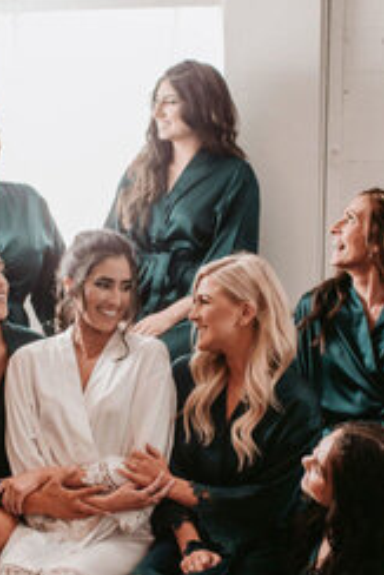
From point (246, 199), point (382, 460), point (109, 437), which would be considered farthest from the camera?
point (246, 199)

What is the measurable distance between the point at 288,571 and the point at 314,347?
2.28 ft

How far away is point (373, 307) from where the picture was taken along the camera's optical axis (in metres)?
3.22

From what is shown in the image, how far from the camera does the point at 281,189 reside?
13.5ft

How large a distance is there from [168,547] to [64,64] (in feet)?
6.80

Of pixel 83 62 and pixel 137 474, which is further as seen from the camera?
pixel 83 62

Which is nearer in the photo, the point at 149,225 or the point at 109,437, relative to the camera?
the point at 109,437

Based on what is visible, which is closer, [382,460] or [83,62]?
[382,460]

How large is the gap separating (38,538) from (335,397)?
889mm

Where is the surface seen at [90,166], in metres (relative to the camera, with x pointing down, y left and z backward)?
(-0.43, 0.36, -4.31)

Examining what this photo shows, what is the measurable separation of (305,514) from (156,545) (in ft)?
1.41

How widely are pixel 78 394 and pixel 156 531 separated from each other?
14.9 inches

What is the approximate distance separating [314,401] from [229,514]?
36 cm

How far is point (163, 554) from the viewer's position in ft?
9.30

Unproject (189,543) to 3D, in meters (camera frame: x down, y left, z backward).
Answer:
(0.58, 0.01, -2.79)

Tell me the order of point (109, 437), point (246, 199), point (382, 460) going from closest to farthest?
point (382, 460) → point (109, 437) → point (246, 199)

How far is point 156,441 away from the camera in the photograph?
2902mm

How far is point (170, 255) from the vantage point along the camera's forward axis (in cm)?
371

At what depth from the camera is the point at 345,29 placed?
415cm

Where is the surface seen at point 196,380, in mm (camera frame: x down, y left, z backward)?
(227, -11, -2989)

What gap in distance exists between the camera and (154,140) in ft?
12.6

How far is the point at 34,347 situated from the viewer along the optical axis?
302 cm

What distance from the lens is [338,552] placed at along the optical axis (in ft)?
8.04
